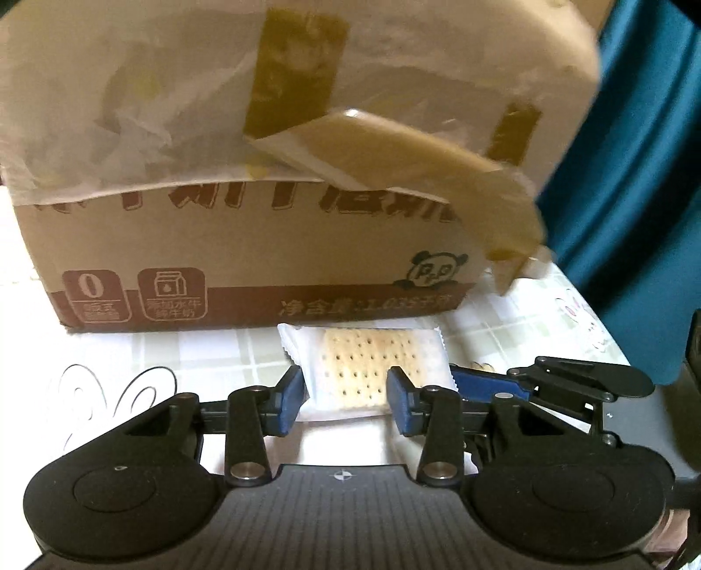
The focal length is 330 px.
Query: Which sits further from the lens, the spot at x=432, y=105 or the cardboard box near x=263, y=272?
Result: The cardboard box near x=263, y=272.
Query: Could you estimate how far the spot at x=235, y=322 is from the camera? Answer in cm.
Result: 16.1 centimetres.
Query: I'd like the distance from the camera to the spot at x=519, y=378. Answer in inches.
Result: 6.7 inches.
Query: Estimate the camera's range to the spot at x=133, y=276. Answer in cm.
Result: 11.7 centimetres.
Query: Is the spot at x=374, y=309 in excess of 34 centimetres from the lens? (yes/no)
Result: No.
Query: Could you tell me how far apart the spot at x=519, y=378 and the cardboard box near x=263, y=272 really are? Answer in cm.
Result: 15.2 centimetres.
